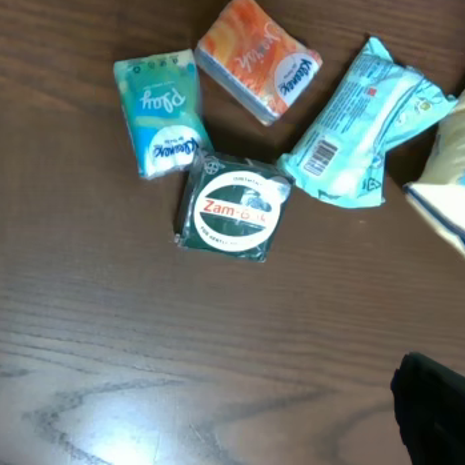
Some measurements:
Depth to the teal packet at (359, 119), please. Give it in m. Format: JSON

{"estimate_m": 0.289}

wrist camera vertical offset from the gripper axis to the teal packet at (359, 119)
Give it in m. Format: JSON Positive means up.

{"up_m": 0.009}

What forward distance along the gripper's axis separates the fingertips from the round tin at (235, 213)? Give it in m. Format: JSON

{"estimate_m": 0.181}

